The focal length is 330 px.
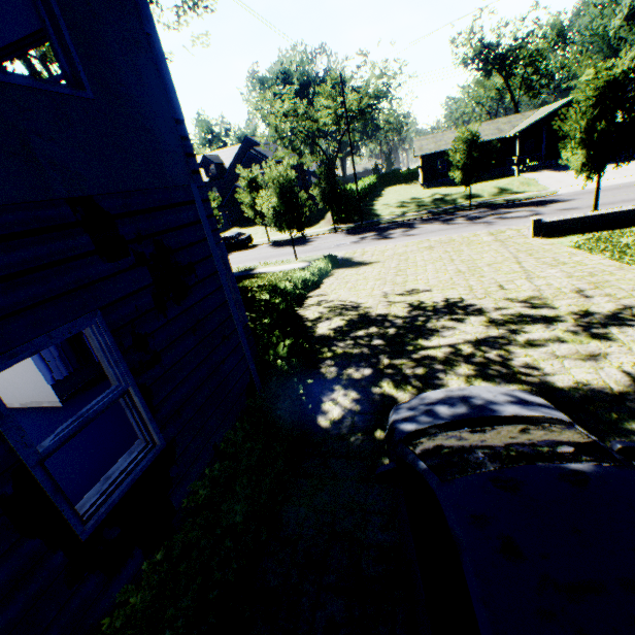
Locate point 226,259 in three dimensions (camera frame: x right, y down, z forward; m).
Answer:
(-1.64, -1.05, 5.99)

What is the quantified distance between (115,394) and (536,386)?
590 centimetres

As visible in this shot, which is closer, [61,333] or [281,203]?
[61,333]

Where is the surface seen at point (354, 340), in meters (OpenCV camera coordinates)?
(0.90, 0.58, 8.08)

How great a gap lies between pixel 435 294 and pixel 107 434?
875 cm

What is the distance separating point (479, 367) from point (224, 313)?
466cm

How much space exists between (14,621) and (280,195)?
2020 centimetres

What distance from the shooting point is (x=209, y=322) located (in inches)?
177

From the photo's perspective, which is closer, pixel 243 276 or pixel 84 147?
pixel 84 147

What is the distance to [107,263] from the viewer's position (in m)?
3.10

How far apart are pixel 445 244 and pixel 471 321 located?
1208 cm

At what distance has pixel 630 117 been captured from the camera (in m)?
14.4

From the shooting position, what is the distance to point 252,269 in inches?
897

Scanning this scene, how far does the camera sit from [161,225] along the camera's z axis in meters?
3.80

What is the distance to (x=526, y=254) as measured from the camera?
1300 centimetres

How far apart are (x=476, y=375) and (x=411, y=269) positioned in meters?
8.87

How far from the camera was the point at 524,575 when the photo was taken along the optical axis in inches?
67.3

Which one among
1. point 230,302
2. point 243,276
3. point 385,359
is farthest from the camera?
point 243,276

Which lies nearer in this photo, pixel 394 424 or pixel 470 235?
pixel 394 424

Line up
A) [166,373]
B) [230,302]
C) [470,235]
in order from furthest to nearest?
1. [470,235]
2. [230,302]
3. [166,373]

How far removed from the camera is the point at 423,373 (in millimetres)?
6264

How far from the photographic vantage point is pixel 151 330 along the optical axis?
11.5 ft

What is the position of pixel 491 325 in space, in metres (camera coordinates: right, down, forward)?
(3.93, 0.18, 7.42)
